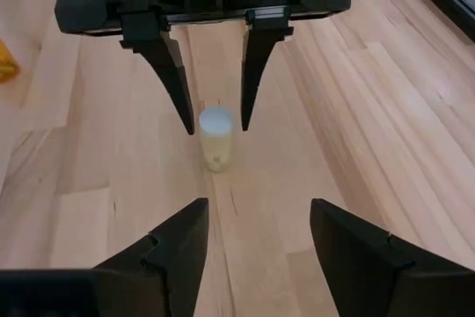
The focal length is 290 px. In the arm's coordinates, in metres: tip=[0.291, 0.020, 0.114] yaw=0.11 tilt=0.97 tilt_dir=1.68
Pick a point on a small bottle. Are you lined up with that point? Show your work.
Small bottle: pixel (216, 139)
Going straight down, the gripper lands at: (248, 283)
Error right in the picture ≈ -0.026 m
Error up in the picture ≈ 0.097 m
Picture right, in the arm's axes = (cos(yaw), sin(yaw)) = (cos(0.11), sin(0.11)) = (0.994, 0.110)
Picture up, in the arm's axes = (-sin(yaw), cos(yaw)) = (-0.110, 0.994)
Move = error right · picture right + error up · picture up = -0.026 · (0.994, 0.110) + 0.097 · (-0.110, 0.994) = (-0.037, 0.094) m
New position = tip + move = (0.291, 0.020) + (-0.037, 0.094) = (0.254, 0.114) m
Length of the move = √((-0.037)² + 0.094²) = 0.101 m
Lined up (within 0.02 m)? 0.101 ≥ 0.02, so no
